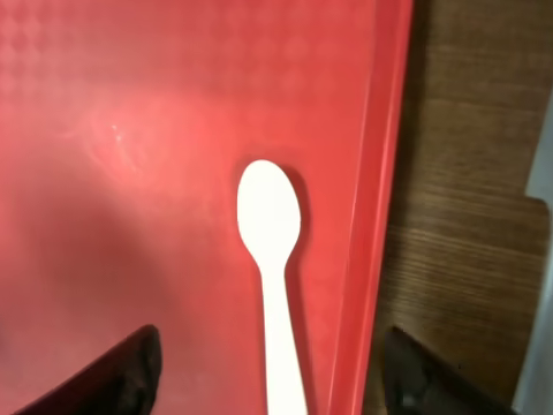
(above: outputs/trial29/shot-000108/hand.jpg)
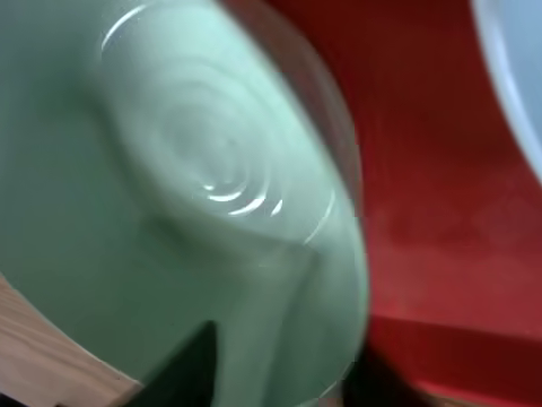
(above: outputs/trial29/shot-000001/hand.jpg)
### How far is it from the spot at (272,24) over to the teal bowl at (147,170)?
2.4 inches.

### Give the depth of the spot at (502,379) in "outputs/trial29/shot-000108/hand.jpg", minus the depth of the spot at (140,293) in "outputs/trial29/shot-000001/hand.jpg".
2.7 inches.

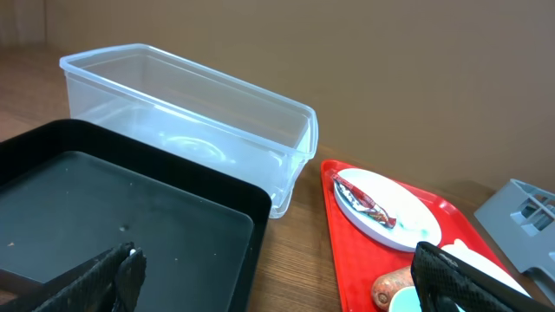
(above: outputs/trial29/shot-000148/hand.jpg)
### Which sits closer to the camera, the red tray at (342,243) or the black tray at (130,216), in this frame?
The black tray.

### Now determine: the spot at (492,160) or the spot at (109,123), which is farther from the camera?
The spot at (492,160).

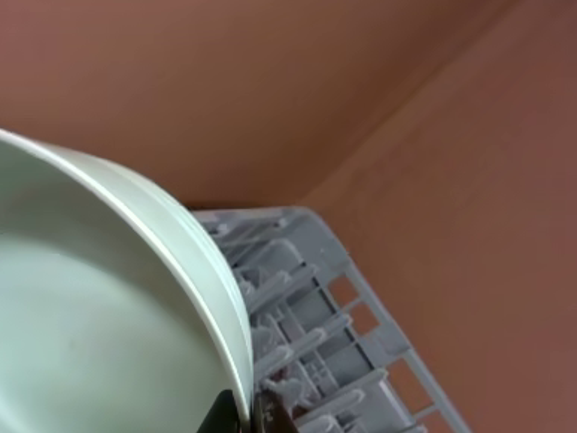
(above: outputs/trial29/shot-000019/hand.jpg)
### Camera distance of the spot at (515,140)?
19.7 inches.

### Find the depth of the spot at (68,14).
8.4 inches.

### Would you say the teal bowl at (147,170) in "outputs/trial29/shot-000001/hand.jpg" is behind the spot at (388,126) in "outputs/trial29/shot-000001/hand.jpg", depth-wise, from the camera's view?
Yep.

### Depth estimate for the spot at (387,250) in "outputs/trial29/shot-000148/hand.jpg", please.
15.5 inches.

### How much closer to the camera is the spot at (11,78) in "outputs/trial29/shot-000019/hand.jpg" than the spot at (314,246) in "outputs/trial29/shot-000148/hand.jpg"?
5.3 inches.

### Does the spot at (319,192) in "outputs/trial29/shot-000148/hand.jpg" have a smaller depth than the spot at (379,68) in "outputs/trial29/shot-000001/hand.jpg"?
Nope.

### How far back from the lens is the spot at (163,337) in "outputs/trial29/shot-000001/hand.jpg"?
4.4 inches.

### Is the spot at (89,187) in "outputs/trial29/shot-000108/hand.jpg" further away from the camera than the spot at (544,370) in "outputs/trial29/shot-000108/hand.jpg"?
Yep.

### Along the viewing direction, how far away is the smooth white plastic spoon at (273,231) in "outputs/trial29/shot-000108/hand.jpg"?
7.7 inches.

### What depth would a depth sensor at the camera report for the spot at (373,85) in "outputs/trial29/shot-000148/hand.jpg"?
22.1 inches.

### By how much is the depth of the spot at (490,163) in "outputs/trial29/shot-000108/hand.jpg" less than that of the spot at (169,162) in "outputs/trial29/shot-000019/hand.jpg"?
7.5 inches.

